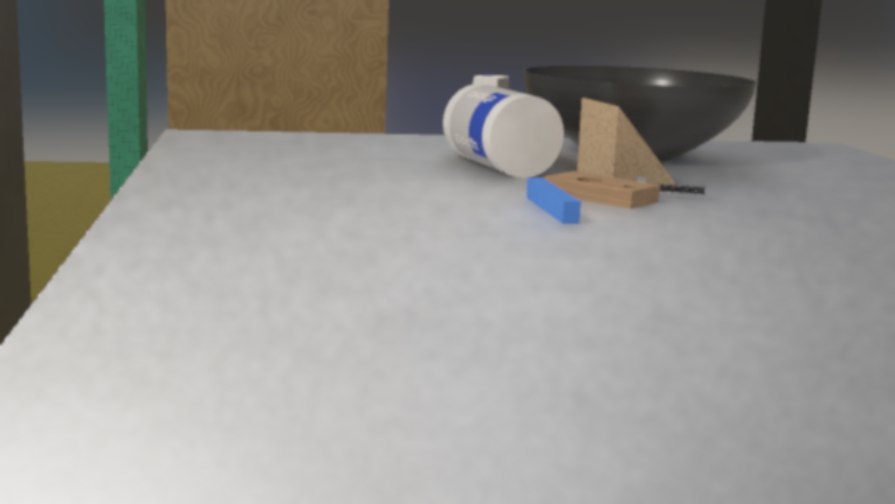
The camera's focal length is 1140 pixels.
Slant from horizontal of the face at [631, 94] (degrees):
80
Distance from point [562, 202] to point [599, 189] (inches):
3.4
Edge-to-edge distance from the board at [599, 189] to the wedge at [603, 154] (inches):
0.6
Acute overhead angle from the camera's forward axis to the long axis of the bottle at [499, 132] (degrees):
23
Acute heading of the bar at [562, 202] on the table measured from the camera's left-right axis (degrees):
78
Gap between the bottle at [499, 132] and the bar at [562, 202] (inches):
3.3
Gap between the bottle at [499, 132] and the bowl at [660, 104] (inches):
1.2
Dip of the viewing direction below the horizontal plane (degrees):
14
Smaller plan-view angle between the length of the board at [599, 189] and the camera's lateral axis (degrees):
40
